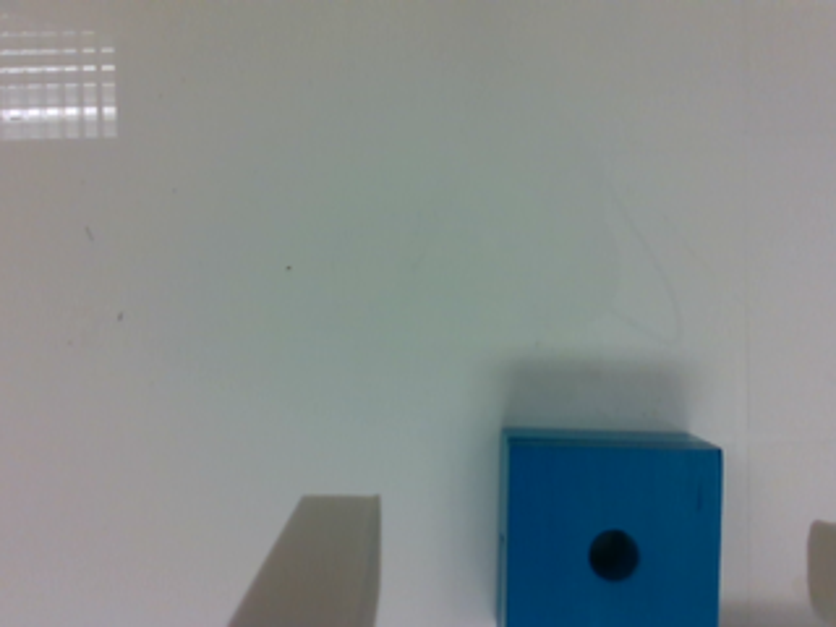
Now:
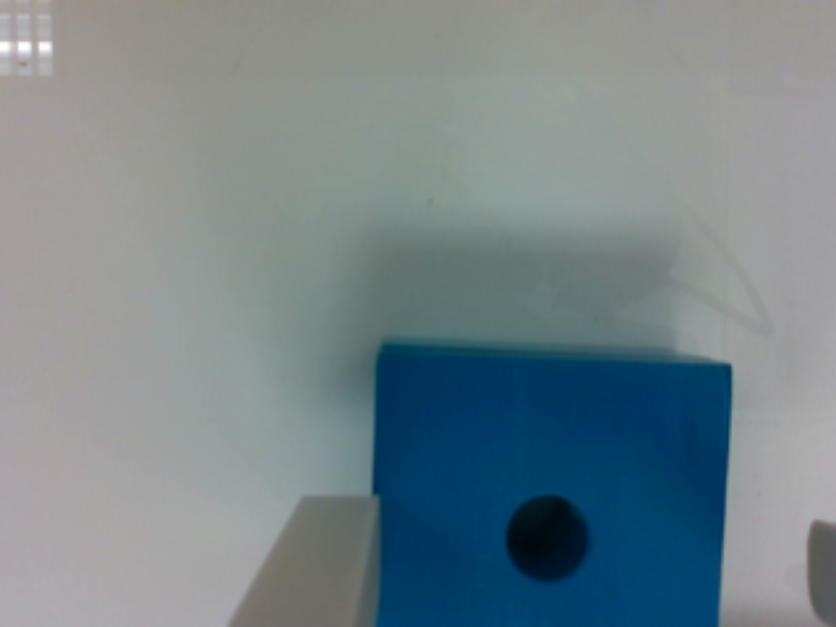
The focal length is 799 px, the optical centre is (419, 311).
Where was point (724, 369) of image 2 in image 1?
[717, 452]
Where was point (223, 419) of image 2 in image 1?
[404, 482]
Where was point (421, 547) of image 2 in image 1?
[538, 561]
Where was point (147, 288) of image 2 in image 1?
[357, 402]
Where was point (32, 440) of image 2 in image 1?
[288, 497]
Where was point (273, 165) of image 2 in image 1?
[433, 325]
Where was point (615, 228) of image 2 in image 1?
[647, 357]
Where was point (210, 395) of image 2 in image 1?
[396, 467]
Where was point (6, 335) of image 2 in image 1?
[273, 433]
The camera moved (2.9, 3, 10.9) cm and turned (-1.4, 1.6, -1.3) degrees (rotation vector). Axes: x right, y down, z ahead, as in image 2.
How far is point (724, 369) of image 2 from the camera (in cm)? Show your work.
In image 1: (717, 452)
Lens distortion: small
With the camera's turn undone = (717, 452) rotated by (1.4, -1.6, 1.3) degrees = (688, 437)
Parallax in y = 437 - 369 = 68 px
Pixels from centre = 437 - 311 = 126 px
Depth = (focal length · move down - pixels from centre · move ahead) / parallax = (799 · 3 - 126 · 10.9) / 68 = (2397 - 1373.4) / 68 = 1023.6 / 68 = 15.1 cm
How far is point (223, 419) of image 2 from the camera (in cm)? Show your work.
In image 1: (404, 482)
Lens distortion: small
With the camera's turn undone = (404, 482) rotated by (1.4, -1.6, 1.3) degrees = (378, 461)
Parallax in x = 378 - 223 = 155 px
Pixels from centre = 378 - 419 = -41 px
Depth = (focal length · move right - pixels from centre · move ahead) / parallax = (799 · 2.9 - (-41) · 10.9) / 155 = (2317.1 - (-446.9)) / 155 = 2764 / 155 = 17.8 cm
